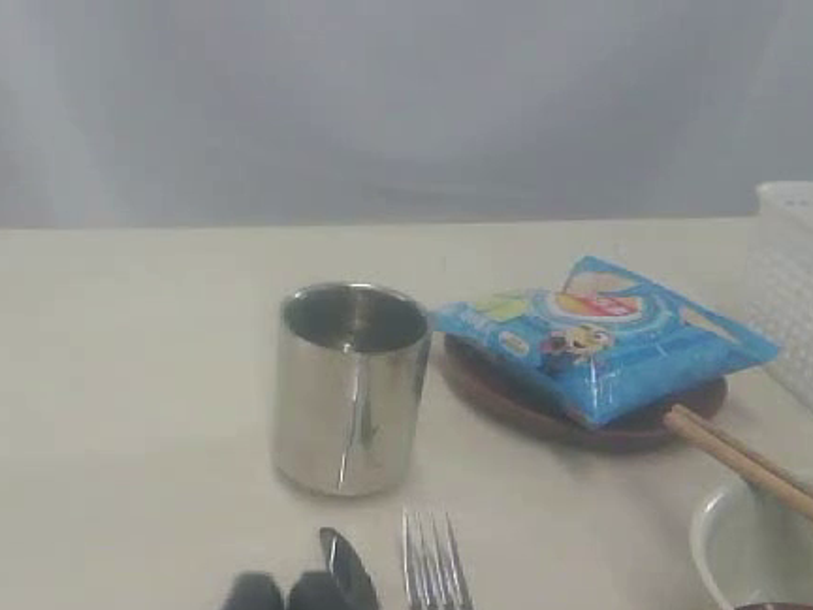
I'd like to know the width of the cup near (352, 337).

Around 6.3 centimetres.

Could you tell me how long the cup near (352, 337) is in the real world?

Around 9.9 centimetres.

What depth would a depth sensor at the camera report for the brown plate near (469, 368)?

Around 50.8 centimetres.

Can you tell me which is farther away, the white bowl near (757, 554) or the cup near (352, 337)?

The cup.

